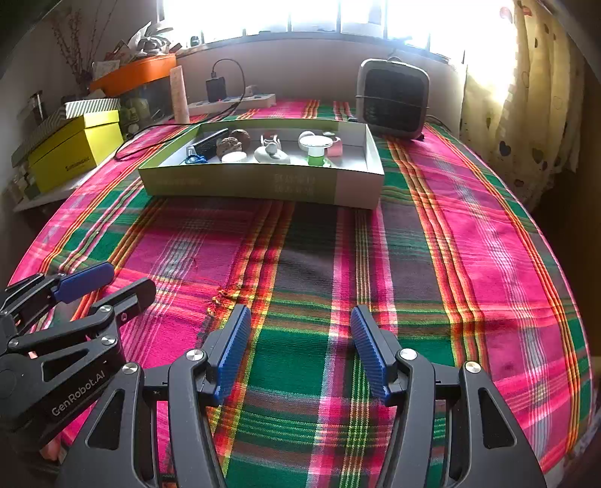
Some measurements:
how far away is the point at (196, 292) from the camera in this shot Roughly 0.138 meters from the viewpoint.
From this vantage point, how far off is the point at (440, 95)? It's 0.494 meters away.
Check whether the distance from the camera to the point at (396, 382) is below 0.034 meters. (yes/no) No
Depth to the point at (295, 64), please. 0.507 meters or so.
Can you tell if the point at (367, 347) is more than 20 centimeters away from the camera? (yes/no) No
